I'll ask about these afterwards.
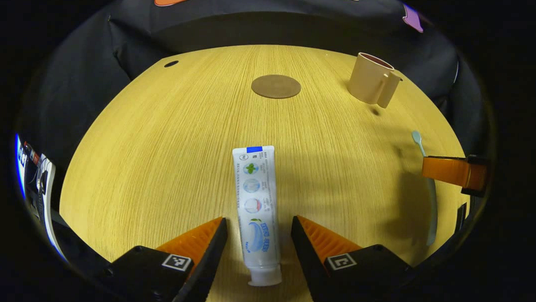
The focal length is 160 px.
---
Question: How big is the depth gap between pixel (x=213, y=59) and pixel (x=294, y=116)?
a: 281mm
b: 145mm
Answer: b

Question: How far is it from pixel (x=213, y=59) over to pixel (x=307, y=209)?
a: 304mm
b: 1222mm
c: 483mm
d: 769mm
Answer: c

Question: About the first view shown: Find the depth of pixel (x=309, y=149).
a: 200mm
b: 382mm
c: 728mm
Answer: a

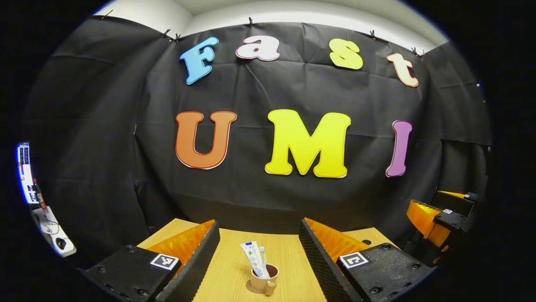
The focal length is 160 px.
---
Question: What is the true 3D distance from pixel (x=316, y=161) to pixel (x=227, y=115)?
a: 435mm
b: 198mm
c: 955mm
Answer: a

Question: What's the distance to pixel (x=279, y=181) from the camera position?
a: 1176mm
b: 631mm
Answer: b

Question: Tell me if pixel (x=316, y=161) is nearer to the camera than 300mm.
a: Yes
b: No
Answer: b

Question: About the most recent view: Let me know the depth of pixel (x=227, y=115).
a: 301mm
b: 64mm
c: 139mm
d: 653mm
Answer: d

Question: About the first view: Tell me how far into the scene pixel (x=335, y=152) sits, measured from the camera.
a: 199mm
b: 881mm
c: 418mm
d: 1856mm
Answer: a

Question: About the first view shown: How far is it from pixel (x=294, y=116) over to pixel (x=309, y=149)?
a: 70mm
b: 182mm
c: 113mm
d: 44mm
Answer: a

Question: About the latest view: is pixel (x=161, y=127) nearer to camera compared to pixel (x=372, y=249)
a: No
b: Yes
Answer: a

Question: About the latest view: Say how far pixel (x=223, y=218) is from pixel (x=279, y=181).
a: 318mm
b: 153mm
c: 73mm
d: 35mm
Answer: a

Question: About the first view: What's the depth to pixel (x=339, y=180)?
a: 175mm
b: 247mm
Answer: a

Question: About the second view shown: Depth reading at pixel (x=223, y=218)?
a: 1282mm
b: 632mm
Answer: b

